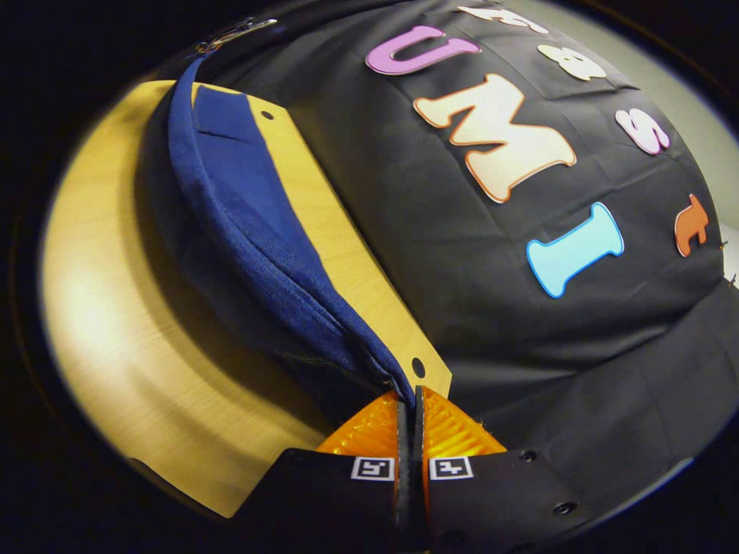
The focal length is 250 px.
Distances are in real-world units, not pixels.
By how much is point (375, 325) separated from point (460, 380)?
1.261 ft

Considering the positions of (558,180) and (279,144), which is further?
(279,144)

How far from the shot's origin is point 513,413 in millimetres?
559

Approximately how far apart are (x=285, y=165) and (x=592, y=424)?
1086 mm

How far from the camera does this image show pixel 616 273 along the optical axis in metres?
0.39

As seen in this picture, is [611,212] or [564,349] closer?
[611,212]

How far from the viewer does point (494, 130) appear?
417mm

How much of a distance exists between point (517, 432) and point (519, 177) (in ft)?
2.62

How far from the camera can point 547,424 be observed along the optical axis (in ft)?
1.45

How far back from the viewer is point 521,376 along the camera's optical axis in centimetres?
56.7

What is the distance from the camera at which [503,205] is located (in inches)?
18.25

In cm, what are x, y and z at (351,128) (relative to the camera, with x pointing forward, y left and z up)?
(54.3, 6.8, 44.1)

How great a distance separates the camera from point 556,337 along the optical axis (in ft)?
1.62

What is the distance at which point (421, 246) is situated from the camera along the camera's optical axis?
1.841ft

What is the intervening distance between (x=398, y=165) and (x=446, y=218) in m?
0.18

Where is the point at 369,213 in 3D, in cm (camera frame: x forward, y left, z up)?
(59.6, 0.5, 17.9)

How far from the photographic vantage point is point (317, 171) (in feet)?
2.00

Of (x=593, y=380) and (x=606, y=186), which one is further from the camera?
(x=593, y=380)

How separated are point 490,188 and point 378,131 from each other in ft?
1.04

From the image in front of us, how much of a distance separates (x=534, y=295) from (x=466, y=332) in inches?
8.18

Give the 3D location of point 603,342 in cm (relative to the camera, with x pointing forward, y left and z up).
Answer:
(44.4, -66.0, -21.8)
